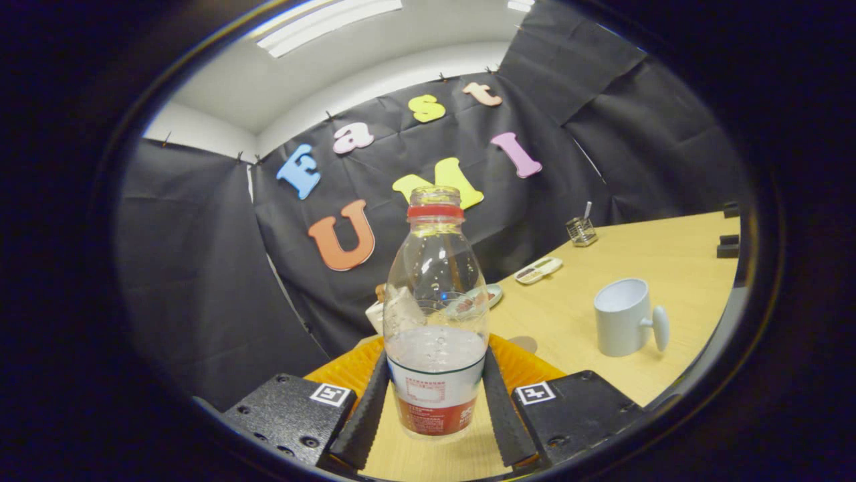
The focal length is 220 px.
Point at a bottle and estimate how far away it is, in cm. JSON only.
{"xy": [435, 292], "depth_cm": 9.9}
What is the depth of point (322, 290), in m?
0.896
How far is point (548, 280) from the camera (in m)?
0.567
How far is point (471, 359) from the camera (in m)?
0.096
